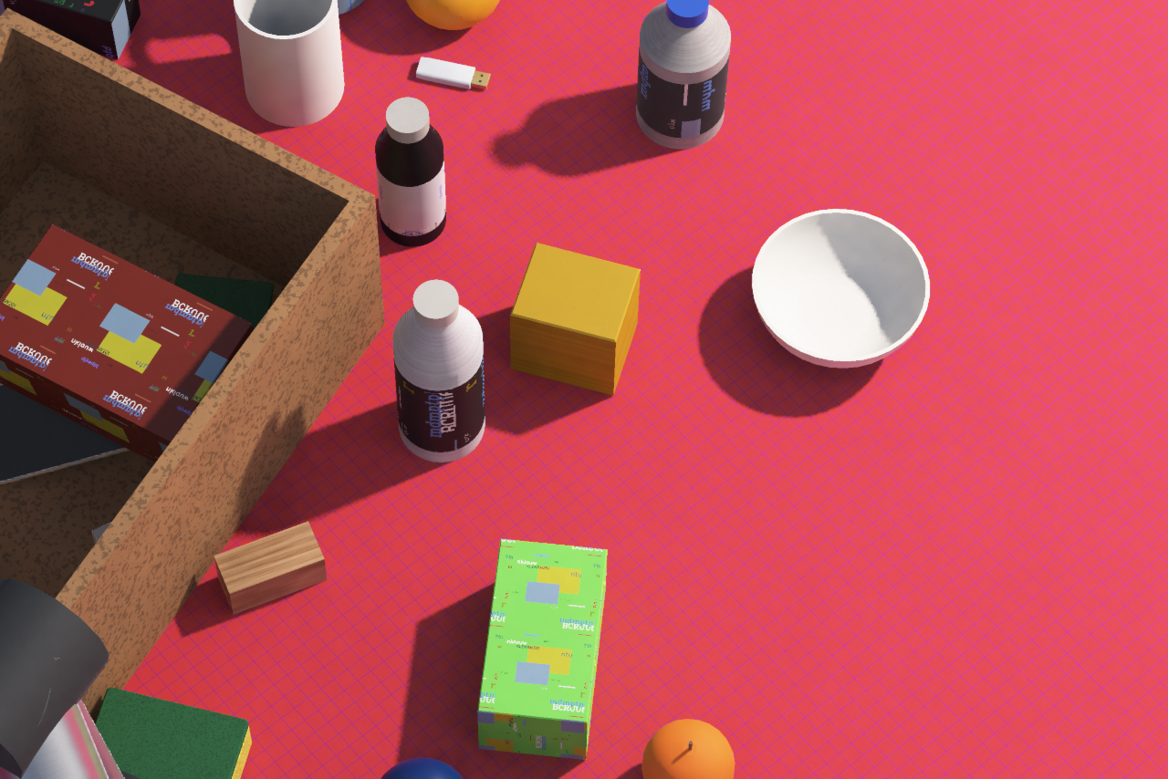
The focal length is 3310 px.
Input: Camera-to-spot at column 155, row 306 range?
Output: approx. 2.24 m
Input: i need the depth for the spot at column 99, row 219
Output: approx. 2.40 m
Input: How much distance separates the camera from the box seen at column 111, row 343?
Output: approx. 2.23 m
